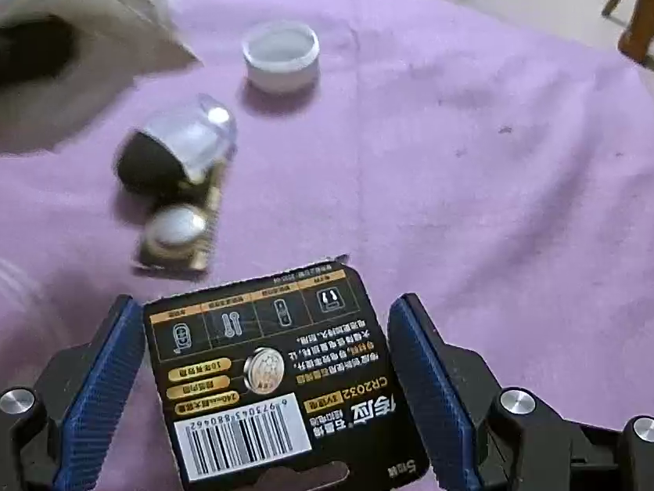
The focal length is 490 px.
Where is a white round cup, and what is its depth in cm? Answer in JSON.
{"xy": [280, 55], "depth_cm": 24.1}
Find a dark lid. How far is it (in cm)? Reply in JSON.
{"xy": [150, 164], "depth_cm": 19.3}
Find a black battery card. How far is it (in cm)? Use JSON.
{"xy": [274, 395], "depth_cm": 10.0}
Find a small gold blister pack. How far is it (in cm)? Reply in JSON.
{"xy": [181, 235], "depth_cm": 18.0}
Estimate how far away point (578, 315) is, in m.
0.14
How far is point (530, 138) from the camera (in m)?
0.19
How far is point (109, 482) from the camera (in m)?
0.12
